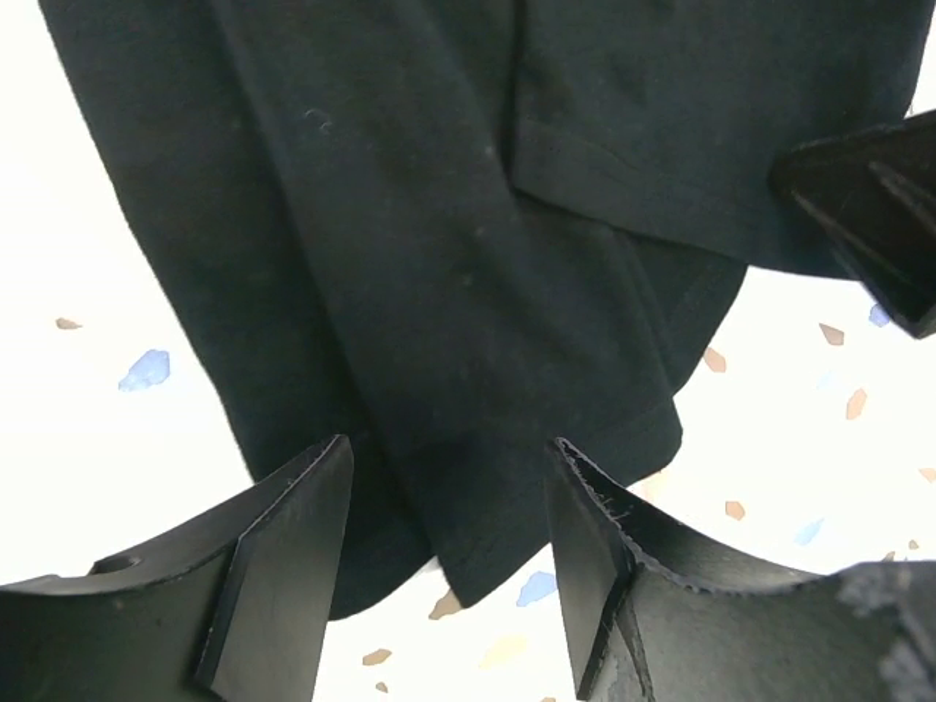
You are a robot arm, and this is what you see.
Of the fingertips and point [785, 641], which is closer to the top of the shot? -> the fingertips
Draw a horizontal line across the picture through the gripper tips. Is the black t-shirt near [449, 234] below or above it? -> above
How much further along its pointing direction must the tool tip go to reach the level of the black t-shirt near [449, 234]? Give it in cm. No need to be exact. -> 5
